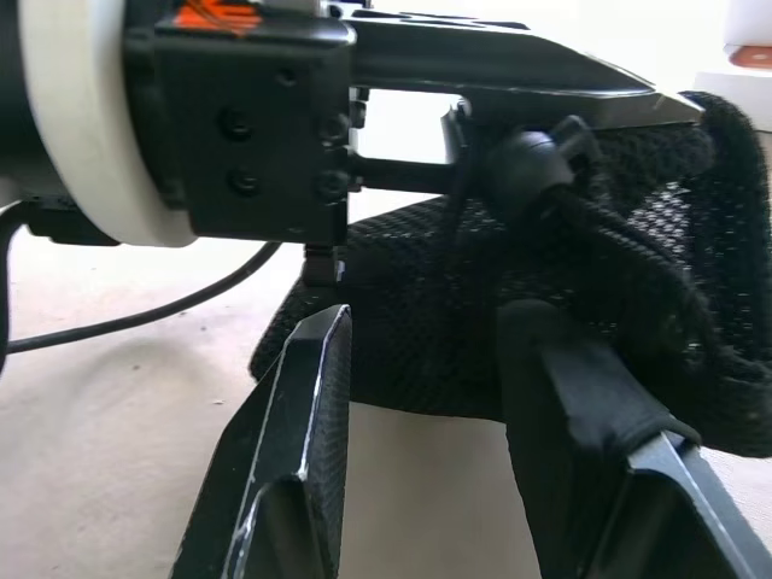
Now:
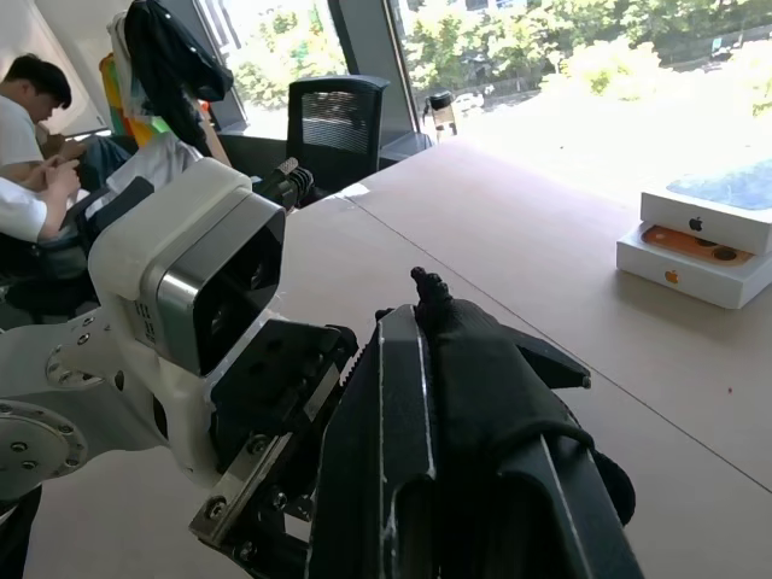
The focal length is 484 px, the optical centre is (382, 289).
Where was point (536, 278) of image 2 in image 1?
hidden
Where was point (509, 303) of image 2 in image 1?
hidden
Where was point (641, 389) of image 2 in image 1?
out of view
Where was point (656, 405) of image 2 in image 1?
out of view
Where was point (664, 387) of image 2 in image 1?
out of view
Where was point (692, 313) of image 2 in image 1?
out of view
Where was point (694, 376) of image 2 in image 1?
out of view
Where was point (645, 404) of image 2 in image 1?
out of view
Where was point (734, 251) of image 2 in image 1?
out of view
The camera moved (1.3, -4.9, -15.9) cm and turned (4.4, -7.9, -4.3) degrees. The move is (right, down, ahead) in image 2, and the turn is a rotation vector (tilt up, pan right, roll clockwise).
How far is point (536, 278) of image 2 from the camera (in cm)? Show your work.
Match in image 1: hidden, so can't triangulate
Depth by eye ≈ 41.0 cm
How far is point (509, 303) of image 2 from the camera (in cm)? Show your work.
Match in image 1: hidden, so can't triangulate
Depth by eye ≈ 39.4 cm
